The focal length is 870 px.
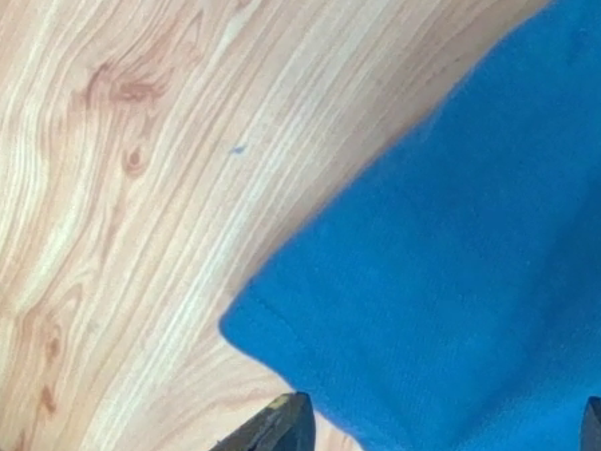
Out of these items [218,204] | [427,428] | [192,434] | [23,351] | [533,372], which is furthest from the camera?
[23,351]

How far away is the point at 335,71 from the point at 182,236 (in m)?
0.069

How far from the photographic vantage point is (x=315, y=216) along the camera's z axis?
0.736ft

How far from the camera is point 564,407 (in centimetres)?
19.8

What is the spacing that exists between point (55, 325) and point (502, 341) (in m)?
0.150

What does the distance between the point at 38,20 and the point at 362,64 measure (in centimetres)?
9.3

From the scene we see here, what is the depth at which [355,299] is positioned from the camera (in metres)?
0.223

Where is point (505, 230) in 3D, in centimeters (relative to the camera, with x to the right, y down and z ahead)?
(4.7, 0.1, 19.7)

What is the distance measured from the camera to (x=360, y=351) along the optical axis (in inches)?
8.94

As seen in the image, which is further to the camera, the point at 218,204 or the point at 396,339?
the point at 218,204

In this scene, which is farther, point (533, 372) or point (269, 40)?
point (269, 40)

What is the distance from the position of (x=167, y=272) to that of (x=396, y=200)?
82 millimetres

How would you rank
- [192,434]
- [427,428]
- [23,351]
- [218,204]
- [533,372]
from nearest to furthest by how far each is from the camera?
[533,372], [427,428], [218,204], [192,434], [23,351]

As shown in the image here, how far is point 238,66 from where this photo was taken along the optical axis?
8.98 inches

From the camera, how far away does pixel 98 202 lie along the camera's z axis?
263 mm

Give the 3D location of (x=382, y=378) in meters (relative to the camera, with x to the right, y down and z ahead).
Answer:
(0.022, 0.040, 0.226)

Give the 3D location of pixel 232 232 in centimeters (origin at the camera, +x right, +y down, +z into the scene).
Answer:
(-1.8, 0.2, 24.6)

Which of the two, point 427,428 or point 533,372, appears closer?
point 533,372

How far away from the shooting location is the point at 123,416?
0.289 metres

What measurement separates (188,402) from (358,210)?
0.096 meters

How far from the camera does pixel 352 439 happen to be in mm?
251

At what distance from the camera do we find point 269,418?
13.1 centimetres

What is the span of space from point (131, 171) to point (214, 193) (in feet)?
0.085
